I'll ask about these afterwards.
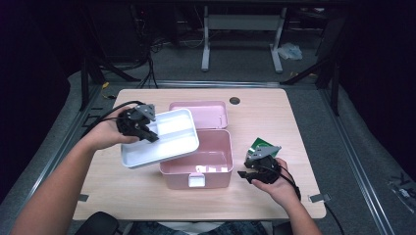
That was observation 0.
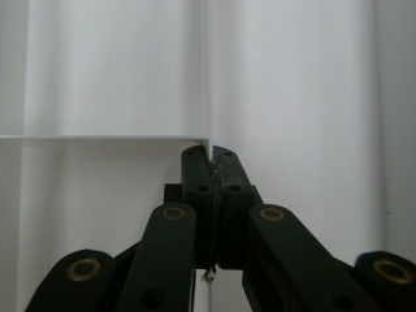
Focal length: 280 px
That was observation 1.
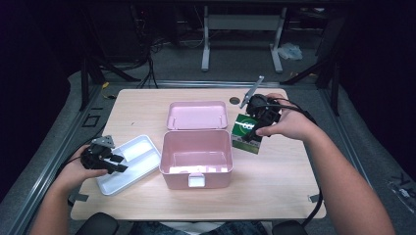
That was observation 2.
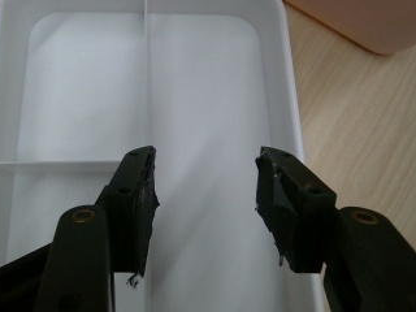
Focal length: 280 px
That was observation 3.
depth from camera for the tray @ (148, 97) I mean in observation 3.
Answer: 16.7 centimeters
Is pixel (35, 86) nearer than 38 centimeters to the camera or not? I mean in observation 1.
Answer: yes
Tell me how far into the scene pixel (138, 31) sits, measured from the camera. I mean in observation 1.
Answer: 18.0 centimeters
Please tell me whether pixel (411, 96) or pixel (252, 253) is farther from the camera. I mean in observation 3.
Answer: pixel (411, 96)
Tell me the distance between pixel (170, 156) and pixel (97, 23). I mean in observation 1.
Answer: 10.0 centimeters
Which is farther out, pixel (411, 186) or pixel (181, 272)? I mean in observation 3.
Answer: pixel (411, 186)
